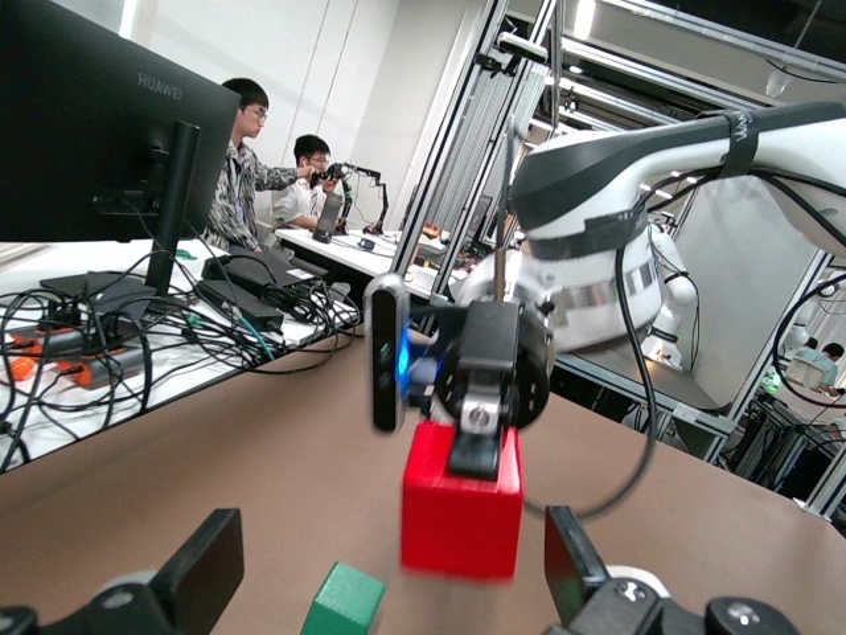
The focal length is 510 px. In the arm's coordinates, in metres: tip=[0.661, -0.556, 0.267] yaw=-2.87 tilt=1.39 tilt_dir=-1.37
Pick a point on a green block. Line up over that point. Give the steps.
Green block: pixel (345, 605)
Going straight down, the gripper lands: below the image
Error right in the image ≈ 0.025 m
Error up in the image ≈ 0.194 m
Image right, in the arm's axes = (cos(yaw), sin(yaw)) = (cos(-2.87), sin(-2.87)) = (-0.963, -0.268)
Image up, in the arm's axes = (-sin(yaw), cos(yaw)) = (0.268, -0.963)
Move = error right × image right + error up × image up = 0.025 × (-0.963, -0.268) + 0.194 × (0.268, -0.963) = (0.028, -0.194) m
Target = tip + move = (0.661, -0.556) + (0.028, -0.194) = (0.689, -0.750) m
Length of the move = √(0.028² + (-0.194)²) = 0.196 m
Lined up before moving (within 0.02 m)? 0.196 ≥ 0.02, so no
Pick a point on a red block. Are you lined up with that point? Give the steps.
Red block: pixel (459, 521)
Going straight down, the gripper lands: below the image
Error right in the image ≈ 0.059 m
Error up in the image ≈ 0.119 m
Image right, in the arm's axes = (cos(yaw), sin(yaw)) = (cos(-2.87), sin(-2.87)) = (-0.963, -0.268)
Image up, in the arm's axes = (-sin(yaw), cos(yaw)) = (0.268, -0.963)
Move = error right × image right + error up × image up = 0.059 × (-0.963, -0.268) + 0.119 × (0.268, -0.963) = (-0.025, -0.130) m
Target = tip + move = (0.661, -0.556) + (-0.025, -0.130) = (0.636, -0.686) m
Length of the move = √((-0.025)² + (-0.130)²) = 0.132 m
Lined up (within 0.02 m)? 0.132 ≥ 0.02, so no
